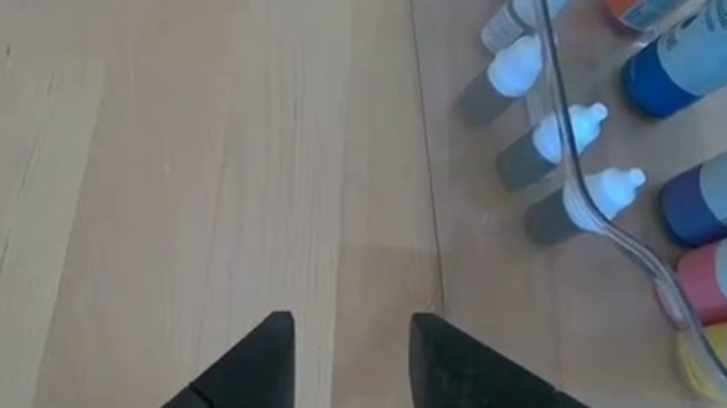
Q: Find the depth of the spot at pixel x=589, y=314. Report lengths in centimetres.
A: about 23.8 cm
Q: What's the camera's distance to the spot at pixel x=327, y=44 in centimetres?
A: about 24.7 cm
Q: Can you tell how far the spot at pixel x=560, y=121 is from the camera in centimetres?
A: about 22.9 cm
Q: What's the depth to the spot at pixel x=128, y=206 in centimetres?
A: about 18.9 cm
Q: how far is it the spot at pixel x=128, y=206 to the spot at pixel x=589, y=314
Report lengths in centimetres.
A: about 17.7 cm
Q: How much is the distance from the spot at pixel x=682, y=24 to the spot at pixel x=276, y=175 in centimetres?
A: about 19.4 cm
